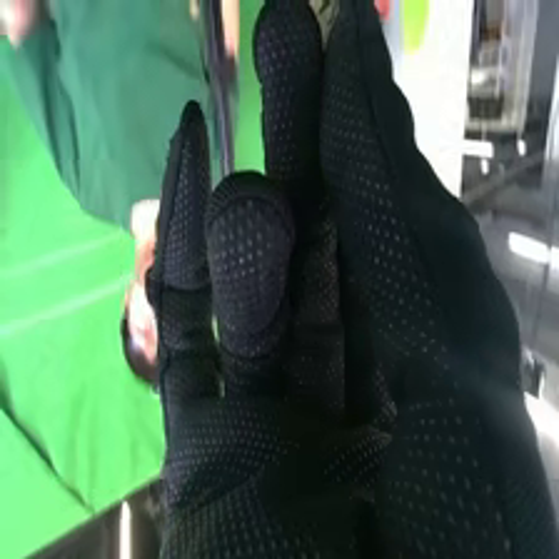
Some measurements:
**Question:** Let me know the depth of the spot at x=126, y=440. Report lengths in mm.
**Answer:** 1171 millimetres

**Question:** Is the spot at x=230, y=121 at a shallower depth than the spot at x=53, y=205? Yes or no?
**Answer:** yes

**Question:** What's the depth of the spot at x=51, y=510 in this frame? Report lengths in mm.
**Answer:** 1055 millimetres

**Question:** How much distance separates the camera from the spot at x=86, y=303? Report lengths in mm.
**Answer:** 1017 millimetres

**Question:** Please report the distance between the lens and the spot at x=81, y=395. Report lengths in mm.
**Answer:** 1046 millimetres

**Question:** How much is the distance from the spot at x=66, y=205 to the spot at x=126, y=440? Report lengths in mm.
**Answer:** 573 millimetres

**Question:** How far from the camera would you say the spot at x=66, y=205 is? Report lengths in mm.
**Answer:** 946 millimetres

